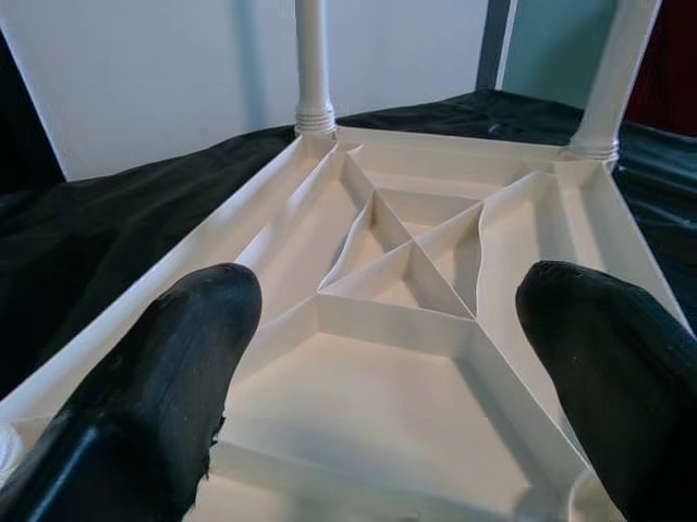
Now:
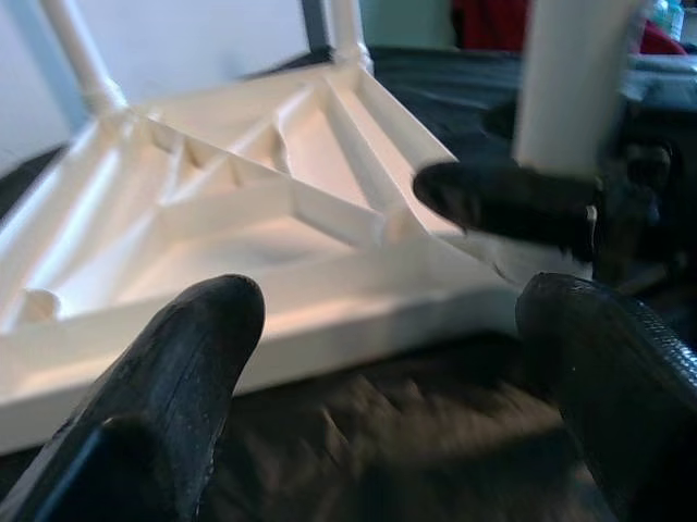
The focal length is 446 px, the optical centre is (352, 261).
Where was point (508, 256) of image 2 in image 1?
out of view
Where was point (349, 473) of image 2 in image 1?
out of view
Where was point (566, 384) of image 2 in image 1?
on the gripper
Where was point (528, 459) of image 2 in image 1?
out of view
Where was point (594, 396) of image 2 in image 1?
on the gripper
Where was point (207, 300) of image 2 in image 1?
on the gripper
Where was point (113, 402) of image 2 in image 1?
on the gripper
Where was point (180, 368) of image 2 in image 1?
on the gripper
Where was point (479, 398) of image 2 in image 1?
out of view
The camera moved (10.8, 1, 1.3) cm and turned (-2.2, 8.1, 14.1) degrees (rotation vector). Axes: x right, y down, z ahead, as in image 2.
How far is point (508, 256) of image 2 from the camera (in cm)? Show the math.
Match in image 1: out of view, so can't triangulate
Estimated depth ~ 17.1 cm
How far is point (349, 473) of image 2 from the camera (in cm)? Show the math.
Match in image 1: out of view, so can't triangulate
Estimated depth ~ 16.0 cm
